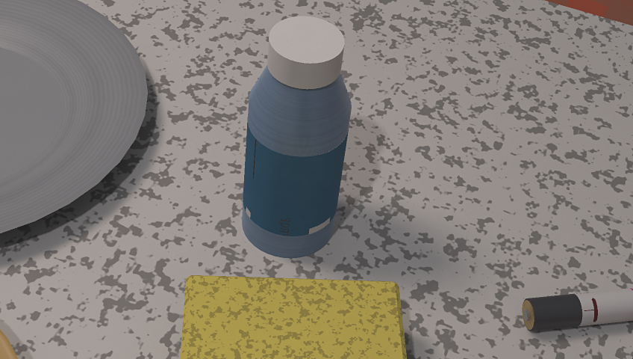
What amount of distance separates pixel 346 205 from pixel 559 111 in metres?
0.141

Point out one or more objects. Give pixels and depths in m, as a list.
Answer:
- battery (578, 310): 0.455 m

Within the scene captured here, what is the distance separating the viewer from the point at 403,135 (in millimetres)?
542

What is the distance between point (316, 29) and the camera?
42.1cm

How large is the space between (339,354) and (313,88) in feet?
0.340

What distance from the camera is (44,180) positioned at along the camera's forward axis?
48.2cm

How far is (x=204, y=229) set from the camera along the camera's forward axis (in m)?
0.485

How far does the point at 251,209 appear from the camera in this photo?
467mm

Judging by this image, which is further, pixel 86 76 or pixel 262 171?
pixel 86 76

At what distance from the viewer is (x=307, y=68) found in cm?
40.8

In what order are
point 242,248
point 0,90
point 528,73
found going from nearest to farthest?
point 242,248
point 0,90
point 528,73

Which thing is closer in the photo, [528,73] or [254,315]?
[254,315]

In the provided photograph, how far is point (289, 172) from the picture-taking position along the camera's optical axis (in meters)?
0.439

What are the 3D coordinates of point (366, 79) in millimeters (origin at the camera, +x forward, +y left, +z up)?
(571, -27, 54)

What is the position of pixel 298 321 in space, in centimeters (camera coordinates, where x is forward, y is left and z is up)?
(41.4, 0.7, -5.6)

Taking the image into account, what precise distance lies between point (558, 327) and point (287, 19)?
17.7 centimetres

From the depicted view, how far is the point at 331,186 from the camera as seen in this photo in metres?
0.455

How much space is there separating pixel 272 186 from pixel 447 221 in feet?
0.327
